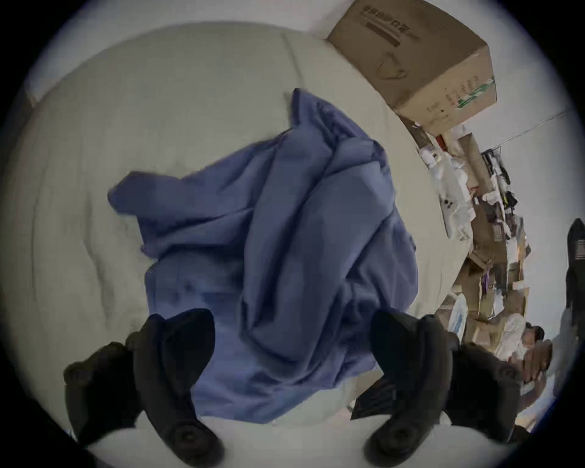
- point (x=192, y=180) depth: 14.9 centimeters
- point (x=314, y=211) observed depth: 14.6 centimeters
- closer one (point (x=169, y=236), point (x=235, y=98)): point (x=169, y=236)
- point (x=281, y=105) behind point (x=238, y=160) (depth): 5.0 centimeters
